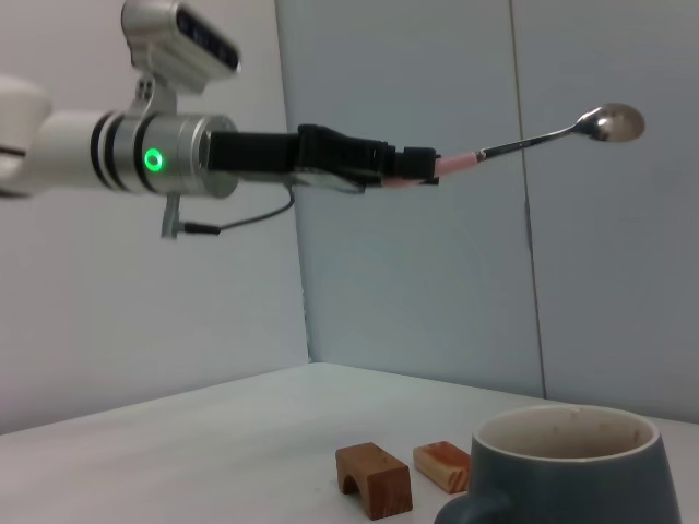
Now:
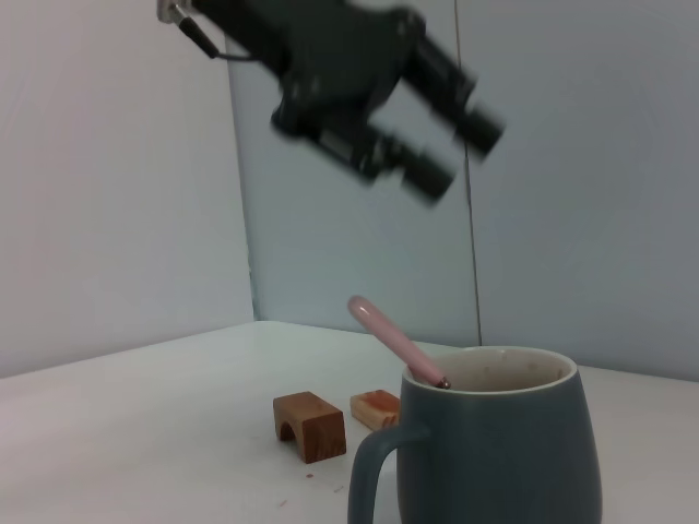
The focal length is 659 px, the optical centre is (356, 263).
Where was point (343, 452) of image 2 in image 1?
[410, 509]
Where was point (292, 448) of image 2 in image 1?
[355, 501]
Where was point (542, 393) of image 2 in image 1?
[624, 461]
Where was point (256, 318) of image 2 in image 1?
[311, 359]
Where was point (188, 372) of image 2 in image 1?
[247, 417]
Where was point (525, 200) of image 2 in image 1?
[588, 245]
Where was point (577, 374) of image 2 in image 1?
[660, 440]
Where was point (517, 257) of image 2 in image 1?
[580, 302]
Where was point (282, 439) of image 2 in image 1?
[345, 492]
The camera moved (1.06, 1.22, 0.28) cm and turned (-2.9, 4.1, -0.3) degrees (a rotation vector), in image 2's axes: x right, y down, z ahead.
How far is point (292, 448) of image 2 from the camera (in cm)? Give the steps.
Match in image 1: (355, 501)
Lens distortion: small
With the camera's turn undone = (355, 501) rotated by (2.9, -4.1, 0.3) degrees = (307, 464)
Shift in y = 464 - 448 = 16 px
Pixels from centre = 464 - 263 = 201 px
Depth = (focal length · move down - pixels from centre · move ahead) / shift = (659 · 1.22 - 201 · 0.28) / 16 = (803.98 - 56.28) / 16 = 747.7 / 16 = 46.7 cm
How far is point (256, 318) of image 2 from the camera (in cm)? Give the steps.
Match in image 1: (311, 359)
Lens distortion: small
With the camera's turn undone = (311, 359) rotated by (2.9, -4.1, 0.3) degrees = (263, 325)
Shift in x = 263 - 256 = 7 px, too small to triangulate
Depth ≈ 96.9 cm
